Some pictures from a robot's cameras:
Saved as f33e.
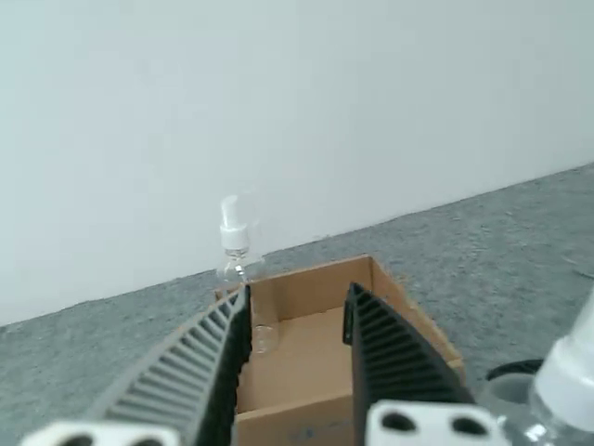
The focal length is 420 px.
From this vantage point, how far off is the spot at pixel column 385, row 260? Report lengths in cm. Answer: ~49.9 centimeters.
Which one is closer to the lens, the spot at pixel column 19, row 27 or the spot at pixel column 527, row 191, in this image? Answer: The spot at pixel column 19, row 27.
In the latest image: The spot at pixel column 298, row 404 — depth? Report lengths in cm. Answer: ~25.9 centimeters.
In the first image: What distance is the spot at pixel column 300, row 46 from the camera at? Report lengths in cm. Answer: ~46.7 centimeters.
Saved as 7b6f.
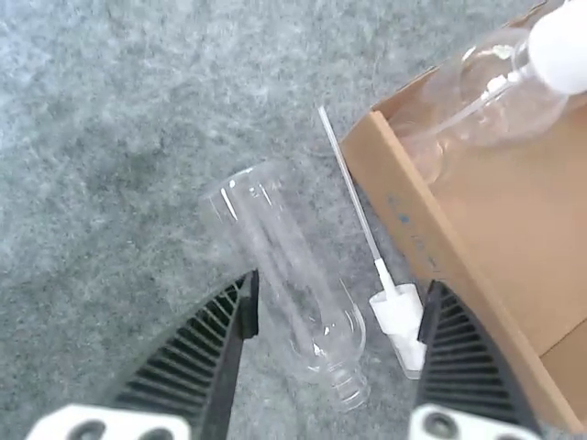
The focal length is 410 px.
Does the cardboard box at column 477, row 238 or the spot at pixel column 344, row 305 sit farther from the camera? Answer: The cardboard box at column 477, row 238.
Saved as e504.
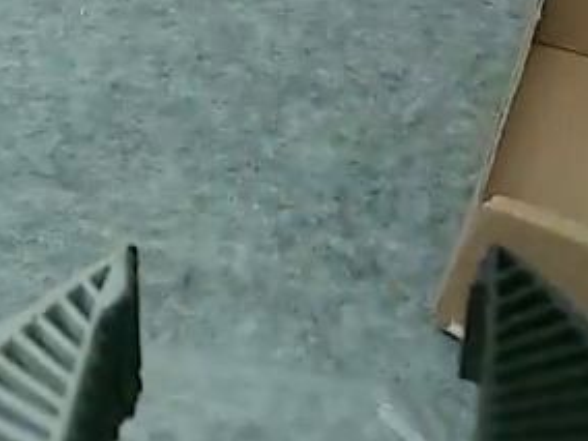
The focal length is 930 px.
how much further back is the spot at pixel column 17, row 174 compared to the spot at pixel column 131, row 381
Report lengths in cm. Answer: ~17.5 centimeters.
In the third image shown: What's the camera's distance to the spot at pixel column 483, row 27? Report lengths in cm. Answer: ~37.2 centimeters.
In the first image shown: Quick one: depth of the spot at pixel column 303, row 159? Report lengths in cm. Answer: ~52.0 centimeters.
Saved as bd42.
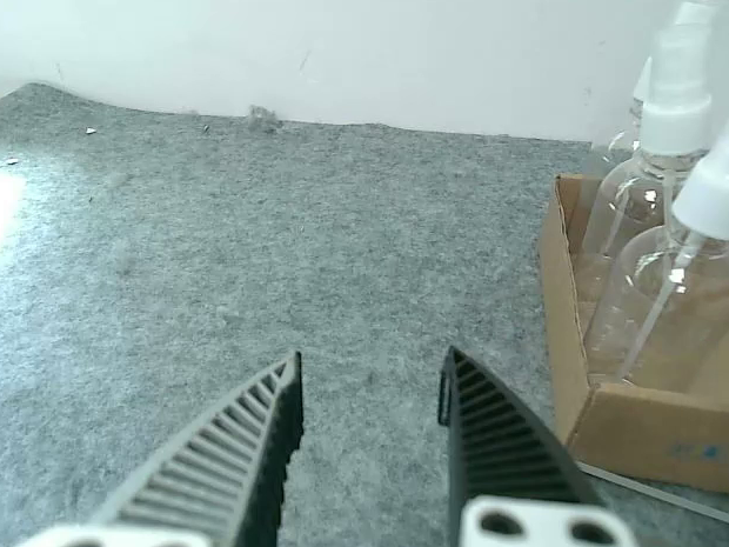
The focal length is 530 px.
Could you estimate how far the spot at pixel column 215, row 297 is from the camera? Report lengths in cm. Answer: ~36.1 centimeters.
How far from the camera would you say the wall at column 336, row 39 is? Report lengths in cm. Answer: ~53.8 centimeters.
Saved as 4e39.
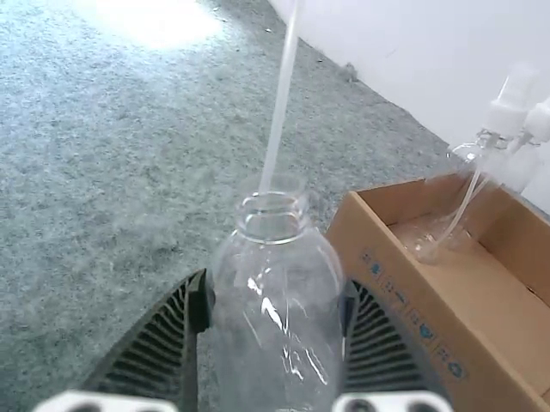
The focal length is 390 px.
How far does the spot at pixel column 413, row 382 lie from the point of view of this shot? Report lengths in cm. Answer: ~8.2 centimeters.
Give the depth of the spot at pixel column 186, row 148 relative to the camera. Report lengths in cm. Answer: ~34.9 centimeters.
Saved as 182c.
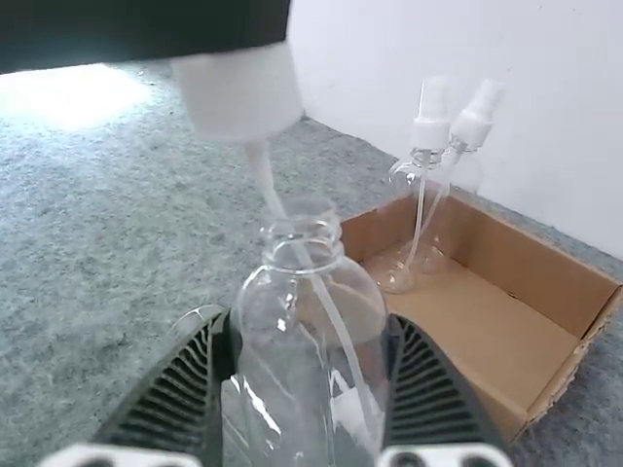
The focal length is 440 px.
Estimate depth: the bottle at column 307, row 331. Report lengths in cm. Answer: ~11.3 centimeters.
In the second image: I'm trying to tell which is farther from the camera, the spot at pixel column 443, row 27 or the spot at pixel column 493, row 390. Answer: The spot at pixel column 443, row 27.
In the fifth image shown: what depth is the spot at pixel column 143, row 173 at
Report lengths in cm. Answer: ~31.1 centimeters.
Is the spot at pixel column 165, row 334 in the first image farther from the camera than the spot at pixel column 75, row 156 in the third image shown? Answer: Yes.
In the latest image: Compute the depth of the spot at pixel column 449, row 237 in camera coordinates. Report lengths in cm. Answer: ~40.5 centimeters.
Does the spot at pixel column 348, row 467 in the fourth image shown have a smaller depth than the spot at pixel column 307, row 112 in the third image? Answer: Yes.
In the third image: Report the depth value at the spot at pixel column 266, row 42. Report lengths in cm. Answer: ~35.3 centimeters.
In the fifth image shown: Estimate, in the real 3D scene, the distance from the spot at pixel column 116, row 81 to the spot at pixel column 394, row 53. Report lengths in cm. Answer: ~41.4 centimeters.
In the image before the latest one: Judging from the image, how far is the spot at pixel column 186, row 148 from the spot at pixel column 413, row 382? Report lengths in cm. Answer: ~30.3 centimeters.
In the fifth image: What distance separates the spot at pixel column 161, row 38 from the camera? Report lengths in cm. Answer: ~50.9 centimeters.
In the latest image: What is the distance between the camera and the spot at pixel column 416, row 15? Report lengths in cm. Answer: ~54.3 centimeters.
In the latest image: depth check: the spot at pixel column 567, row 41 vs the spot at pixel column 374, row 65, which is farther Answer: The spot at pixel column 374, row 65.
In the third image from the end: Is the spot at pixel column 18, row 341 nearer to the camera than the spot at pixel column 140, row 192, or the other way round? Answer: The spot at pixel column 18, row 341.
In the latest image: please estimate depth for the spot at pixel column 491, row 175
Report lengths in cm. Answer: ~56.4 centimeters.
